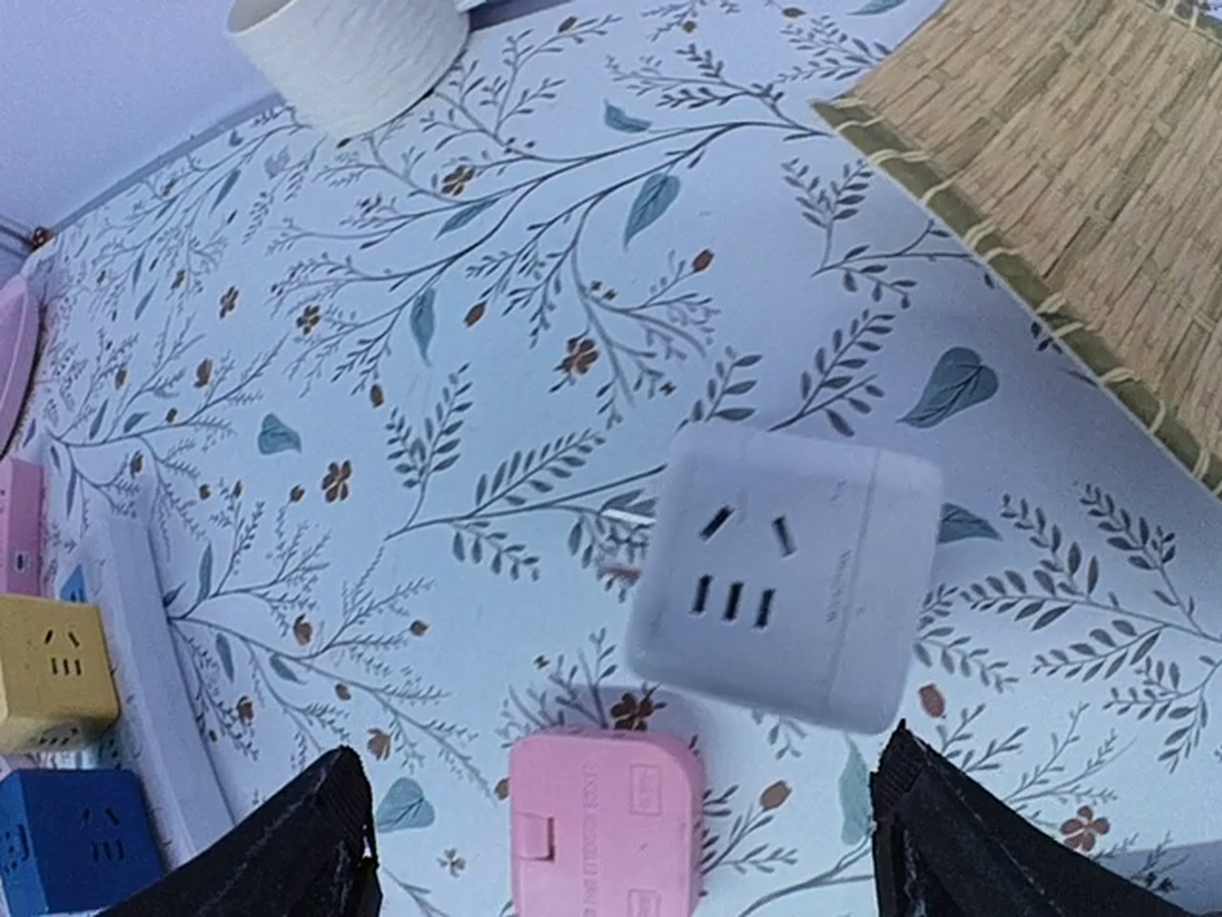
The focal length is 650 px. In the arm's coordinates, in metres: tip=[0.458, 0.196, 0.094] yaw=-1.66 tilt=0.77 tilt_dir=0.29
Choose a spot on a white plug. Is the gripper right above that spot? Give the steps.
White plug: pixel (783, 583)
Going straight down, the gripper lands at: (725, 715)
Offset right in the image ~ 0.023 m
Offset up in the image ~ 0.032 m
Image right, in the arm's axes = (cos(yaw), sin(yaw)) = (cos(-1.66), sin(-1.66)) = (-0.089, -0.996)
Image up, in the arm's axes = (-sin(yaw), cos(yaw)) = (0.996, -0.089)
Move = offset right * image right + offset up * image up = 0.023 * (-0.089, -0.996) + 0.032 * (0.996, -0.089) = (0.030, -0.026) m
Goal = tip + move = (0.458, 0.196) + (0.030, -0.026) = (0.488, 0.170) m
Length of the move = sqrt(0.030**2 + (-0.026)**2) = 0.040 m
Lined up (within 0.02 m)? 0.040 >= 0.02, so no
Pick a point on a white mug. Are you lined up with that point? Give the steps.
White mug: pixel (350, 62)
Going straight down, the gripper lands at: (725, 715)
Offset right in the image ~ -0.132 m
Offset up in the image ~ 0.257 m
Image right, in the arm's axes = (cos(yaw), sin(yaw)) = (cos(-1.66), sin(-1.66)) = (-0.089, -0.996)
Image up, in the arm's axes = (-sin(yaw), cos(yaw)) = (0.996, -0.089)
Move = offset right * image right + offset up * image up = -0.132 * (-0.089, -0.996) + 0.257 * (0.996, -0.089) = (0.268, 0.109) m
Goal = tip + move = (0.458, 0.196) + (0.268, 0.109) = (0.726, 0.305) m
Length of the move = sqrt(0.268**2 + 0.109**2) = 0.289 m
Lined up (within 0.02 m)? 0.289 >= 0.02, so no
